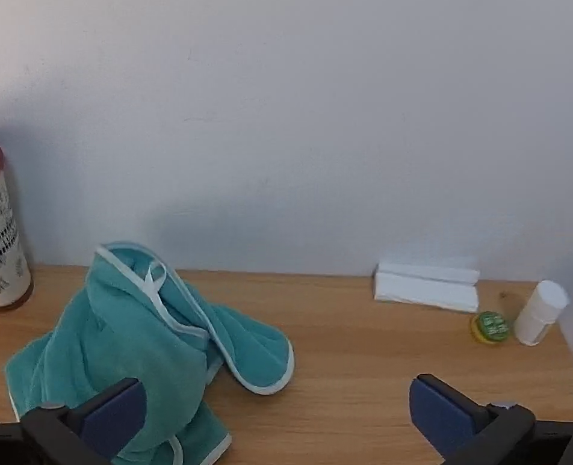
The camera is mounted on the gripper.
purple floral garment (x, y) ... Not in this picture.
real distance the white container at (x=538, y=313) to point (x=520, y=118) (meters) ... 0.20
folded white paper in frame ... True.
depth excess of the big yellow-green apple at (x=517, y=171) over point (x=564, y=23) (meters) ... Not found.
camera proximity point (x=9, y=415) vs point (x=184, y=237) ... point (x=9, y=415)
